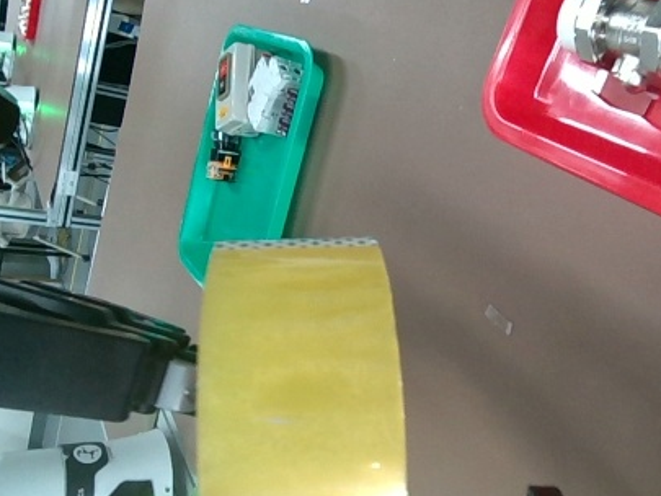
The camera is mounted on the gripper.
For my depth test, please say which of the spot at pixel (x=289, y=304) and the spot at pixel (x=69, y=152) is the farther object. The spot at pixel (x=69, y=152).
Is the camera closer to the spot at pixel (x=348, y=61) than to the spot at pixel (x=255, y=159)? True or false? True.
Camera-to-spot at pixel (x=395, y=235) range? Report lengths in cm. 55.5 centimeters.
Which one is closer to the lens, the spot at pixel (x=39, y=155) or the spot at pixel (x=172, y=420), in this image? The spot at pixel (x=172, y=420).
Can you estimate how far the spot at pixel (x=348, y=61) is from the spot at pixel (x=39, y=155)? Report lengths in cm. 200.2 centimeters.
